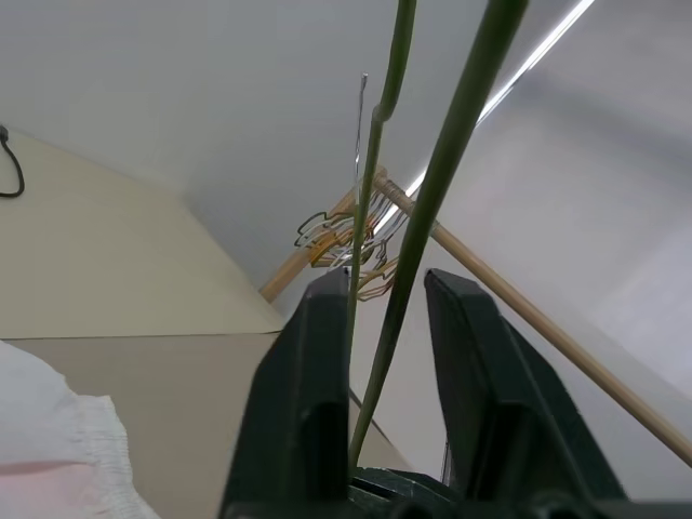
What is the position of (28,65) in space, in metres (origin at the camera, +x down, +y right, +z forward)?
(-0.255, -0.416, 0.554)

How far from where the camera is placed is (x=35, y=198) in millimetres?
497

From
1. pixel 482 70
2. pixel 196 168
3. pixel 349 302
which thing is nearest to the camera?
pixel 482 70

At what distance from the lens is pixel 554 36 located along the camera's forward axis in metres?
1.224

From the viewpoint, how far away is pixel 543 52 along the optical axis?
1243 millimetres

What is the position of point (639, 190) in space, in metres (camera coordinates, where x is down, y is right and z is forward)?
(-0.171, 0.734, 1.050)

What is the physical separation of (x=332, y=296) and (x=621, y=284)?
1.160 m

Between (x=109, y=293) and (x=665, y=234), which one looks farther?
(x=665, y=234)

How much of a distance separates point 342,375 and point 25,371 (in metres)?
0.307

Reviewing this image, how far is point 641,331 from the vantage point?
0.981 meters

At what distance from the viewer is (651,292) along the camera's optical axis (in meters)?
0.989

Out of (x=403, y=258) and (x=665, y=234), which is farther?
(x=665, y=234)

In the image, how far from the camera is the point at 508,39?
63 millimetres

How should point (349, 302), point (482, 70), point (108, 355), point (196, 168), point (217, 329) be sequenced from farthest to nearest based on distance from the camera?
point (196, 168)
point (217, 329)
point (108, 355)
point (349, 302)
point (482, 70)

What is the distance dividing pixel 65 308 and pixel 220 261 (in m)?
0.440

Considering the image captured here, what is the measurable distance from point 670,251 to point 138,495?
3.826 feet

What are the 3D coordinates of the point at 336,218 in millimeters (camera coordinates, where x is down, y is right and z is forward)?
(-75, -16, 787)

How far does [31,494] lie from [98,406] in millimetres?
88

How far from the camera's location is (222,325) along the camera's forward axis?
59.9 centimetres

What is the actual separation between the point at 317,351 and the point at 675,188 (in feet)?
4.120

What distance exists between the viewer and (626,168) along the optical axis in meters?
1.077

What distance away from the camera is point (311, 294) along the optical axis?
81 mm

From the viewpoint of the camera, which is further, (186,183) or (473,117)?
(186,183)
